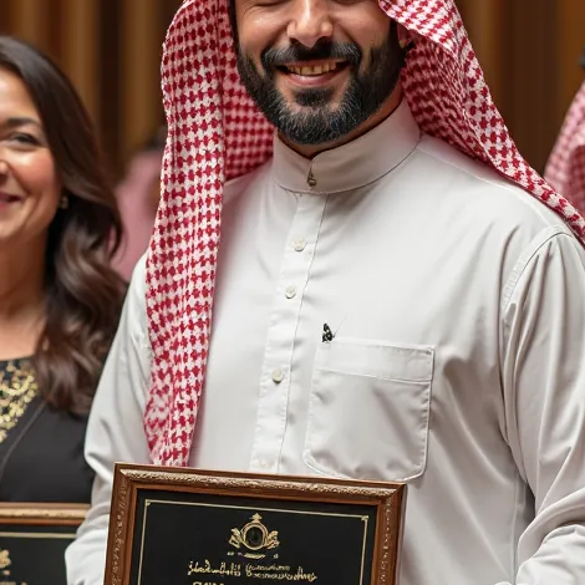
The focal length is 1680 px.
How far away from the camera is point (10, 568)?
7.73ft

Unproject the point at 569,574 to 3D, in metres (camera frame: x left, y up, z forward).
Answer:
(-0.31, -0.32, 1.90)

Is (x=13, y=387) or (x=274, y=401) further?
(x=13, y=387)

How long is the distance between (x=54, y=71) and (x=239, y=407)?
0.83m

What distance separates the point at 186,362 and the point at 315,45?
1.43 feet

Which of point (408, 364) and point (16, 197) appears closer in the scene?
point (408, 364)

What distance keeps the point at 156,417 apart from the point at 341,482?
372 mm

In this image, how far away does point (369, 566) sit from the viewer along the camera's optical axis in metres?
1.91

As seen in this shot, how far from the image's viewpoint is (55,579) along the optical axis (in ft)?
7.70

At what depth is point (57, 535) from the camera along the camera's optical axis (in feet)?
7.73

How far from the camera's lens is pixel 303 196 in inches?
86.9

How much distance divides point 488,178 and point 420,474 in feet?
1.30

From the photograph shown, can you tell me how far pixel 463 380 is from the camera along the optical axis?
201 centimetres

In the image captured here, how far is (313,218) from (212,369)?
0.77 feet

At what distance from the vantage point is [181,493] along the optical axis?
1.94 m

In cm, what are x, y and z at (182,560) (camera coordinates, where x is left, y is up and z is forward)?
(13, -31, 194)

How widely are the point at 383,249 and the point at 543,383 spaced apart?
0.28 m

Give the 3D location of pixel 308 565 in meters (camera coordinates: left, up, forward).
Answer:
(-0.02, -0.31, 1.92)

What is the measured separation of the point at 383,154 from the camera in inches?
85.4

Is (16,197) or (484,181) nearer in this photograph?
(484,181)

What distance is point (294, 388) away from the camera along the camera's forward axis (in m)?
2.07
